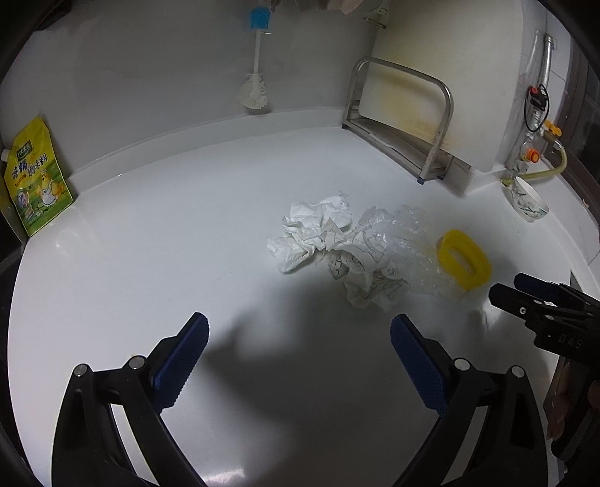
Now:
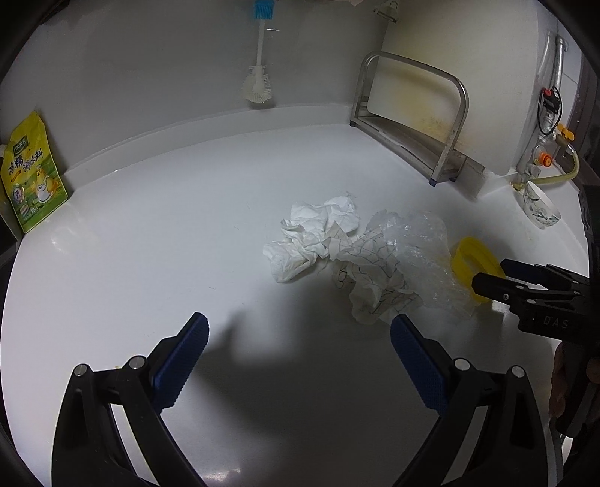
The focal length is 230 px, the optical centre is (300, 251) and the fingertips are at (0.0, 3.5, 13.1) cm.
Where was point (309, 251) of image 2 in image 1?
[308, 244]
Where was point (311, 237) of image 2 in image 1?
[309, 231]
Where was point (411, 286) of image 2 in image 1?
[399, 273]
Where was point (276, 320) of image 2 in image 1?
[279, 308]
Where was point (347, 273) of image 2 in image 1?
[342, 262]
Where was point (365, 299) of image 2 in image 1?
[358, 284]
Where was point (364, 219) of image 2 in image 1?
[356, 215]
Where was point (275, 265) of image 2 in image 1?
[278, 257]
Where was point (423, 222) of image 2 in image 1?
[409, 216]
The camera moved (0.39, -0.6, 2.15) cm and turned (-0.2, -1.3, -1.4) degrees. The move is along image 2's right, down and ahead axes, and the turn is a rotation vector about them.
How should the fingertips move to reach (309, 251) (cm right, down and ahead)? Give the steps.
In image 1: (308, 244)
Lens distortion: small
Corrected for the turn = (308, 244) rotated by (0.2, 1.3, 1.4) degrees = (313, 243)
Shift in y = 243 − 251 = -8 px, too small to triangulate
Estimated depth ≈ 16.0 cm
Right of the camera = (x − centre x) × depth / focal length = (309 − 300) × 16.0 / 230 = 0.6 cm
Down from the camera = (y − centre y) × depth / focal length = (251 − 251) × 16.0 / 230 = 0.0 cm
From the fingertips = (right, down, depth) − fingertips = (0.6, 0.0, 16.0) − (0.0, 3.5, 13.1) = (0.6, -3.5, 2.9) cm
Would the fingertips close on that exact spot? no
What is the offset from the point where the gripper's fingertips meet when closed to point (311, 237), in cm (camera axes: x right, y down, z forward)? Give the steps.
In image 1: (309, 231)
Lens distortion: small
Corrected for the turn = (309, 231) rotated by (0.2, 1.3, 1.4) degrees = (315, 230)
Shift in y = 230 − 237 = -7 px, too small to triangulate
Estimated depth ≈ 16.6 cm
Right of the camera = (x − centre x) × depth / focal length = (311 − 300) × 16.6 / 230 = 0.8 cm
Down from the camera = (y − centre y) × depth / focal length = (237 − 251) × 16.6 / 230 = -1.0 cm
From the fingertips = (right, down, depth) − fingertips = (0.8, -1.0, 16.6) − (0.0, 3.5, 13.1) = (0.8, -4.5, 3.5) cm
Would the fingertips close on that exact spot? no
